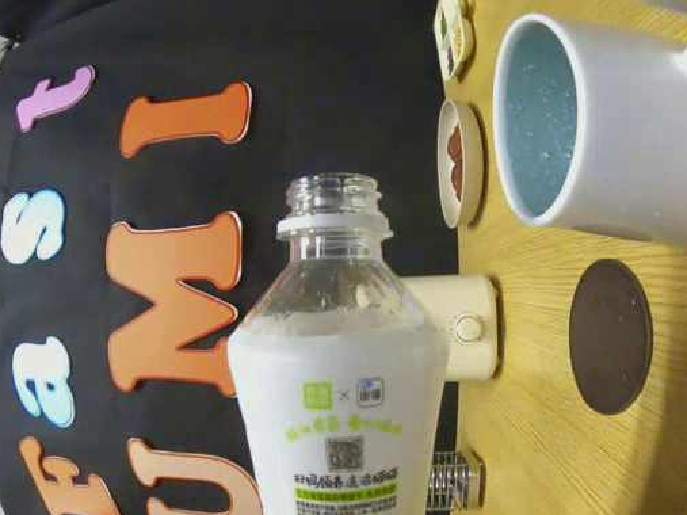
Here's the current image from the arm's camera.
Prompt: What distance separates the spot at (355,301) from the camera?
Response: 10 centimeters

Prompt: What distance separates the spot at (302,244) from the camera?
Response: 11 centimeters

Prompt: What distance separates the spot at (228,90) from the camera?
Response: 80 centimeters

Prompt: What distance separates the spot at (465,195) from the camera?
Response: 41 centimeters

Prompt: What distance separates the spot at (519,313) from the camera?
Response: 31 centimeters

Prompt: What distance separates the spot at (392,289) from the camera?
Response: 11 centimeters

